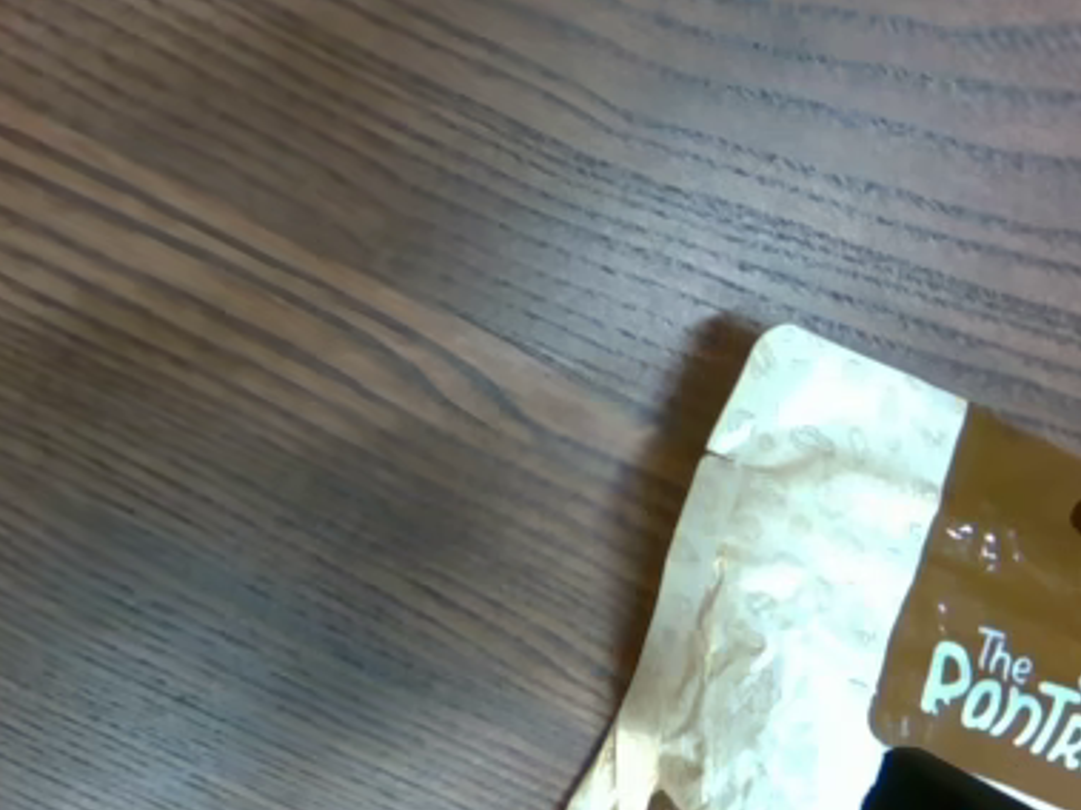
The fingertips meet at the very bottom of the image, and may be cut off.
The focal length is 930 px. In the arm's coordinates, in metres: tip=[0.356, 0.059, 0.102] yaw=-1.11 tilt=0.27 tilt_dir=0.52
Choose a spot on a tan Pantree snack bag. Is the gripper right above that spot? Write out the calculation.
Tan Pantree snack bag: at (936, 591)
Spot straight below the gripper: (416, 521)
Error right in the image ~ 0.098 m
Error up in the image ~ -0.004 m
Image right, in the arm's axes = (cos(yaw), sin(yaw)) = (cos(-1.11), sin(-1.11)) = (0.445, -0.896)
Image up, in the arm's axes = (-sin(yaw), cos(yaw)) = (0.896, 0.445)
Move = error right * image right + error up * image up = 0.098 * (0.445, -0.896) + (-0.004) * (0.896, 0.445) = (0.040, -0.090) m
Goal = tip + move = (0.356, 0.059) + (0.040, -0.090) = (0.396, -0.031) m
Length of the move = sqrt(0.040**2 + (-0.090)**2) = 0.098 m
Lined up (within 0.02 m)? 0.098 >= 0.02, so no
